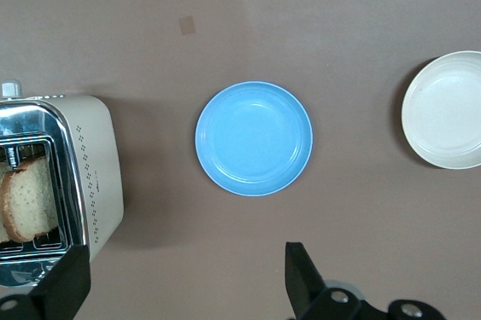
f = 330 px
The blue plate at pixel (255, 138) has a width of 20 centimetres.
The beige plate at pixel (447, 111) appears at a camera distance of 56 centimetres.
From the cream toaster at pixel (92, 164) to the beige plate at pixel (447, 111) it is 58 centimetres.
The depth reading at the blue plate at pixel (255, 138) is 58 centimetres.
